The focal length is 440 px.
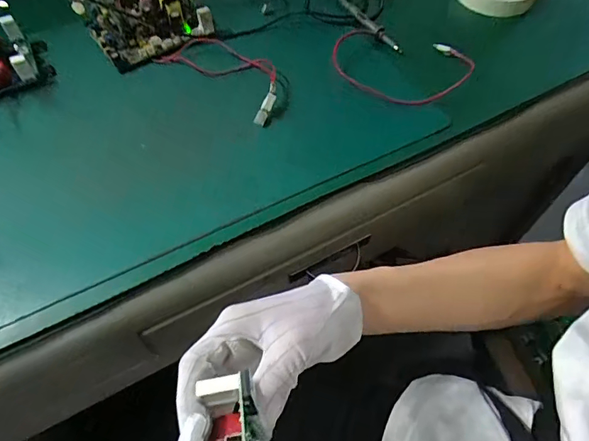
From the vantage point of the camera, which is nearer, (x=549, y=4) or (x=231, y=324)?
(x=231, y=324)

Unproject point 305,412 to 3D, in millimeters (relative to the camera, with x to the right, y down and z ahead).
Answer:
(13, 225, 513)

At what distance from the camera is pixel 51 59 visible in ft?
1.656

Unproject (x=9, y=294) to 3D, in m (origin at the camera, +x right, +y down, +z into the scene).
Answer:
(-0.228, 0.060, 0.345)

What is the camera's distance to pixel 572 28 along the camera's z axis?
22.76 inches

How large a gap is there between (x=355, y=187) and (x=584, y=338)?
0.216 m

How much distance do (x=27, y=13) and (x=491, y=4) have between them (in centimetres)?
54.8

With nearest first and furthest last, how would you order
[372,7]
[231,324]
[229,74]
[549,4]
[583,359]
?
[231,324] < [583,359] < [229,74] < [549,4] < [372,7]

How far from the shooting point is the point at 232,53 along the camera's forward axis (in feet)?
1.644

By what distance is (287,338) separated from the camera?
27.8 centimetres

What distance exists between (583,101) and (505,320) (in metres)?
0.309

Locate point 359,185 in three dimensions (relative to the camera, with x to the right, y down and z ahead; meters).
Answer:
(0.062, -0.033, 0.421)

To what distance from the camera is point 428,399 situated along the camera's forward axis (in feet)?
1.538

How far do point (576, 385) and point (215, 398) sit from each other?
0.277m

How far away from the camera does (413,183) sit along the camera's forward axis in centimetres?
45.2

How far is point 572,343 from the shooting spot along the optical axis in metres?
0.340

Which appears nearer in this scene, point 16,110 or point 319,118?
point 16,110

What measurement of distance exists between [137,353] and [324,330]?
22.2 cm

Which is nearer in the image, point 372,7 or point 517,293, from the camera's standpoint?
point 517,293

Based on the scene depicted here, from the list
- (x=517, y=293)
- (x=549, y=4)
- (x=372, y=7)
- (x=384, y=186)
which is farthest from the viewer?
(x=372, y=7)

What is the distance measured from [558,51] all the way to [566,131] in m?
0.122

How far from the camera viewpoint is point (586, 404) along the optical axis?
333 mm

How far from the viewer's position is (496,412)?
0.412m
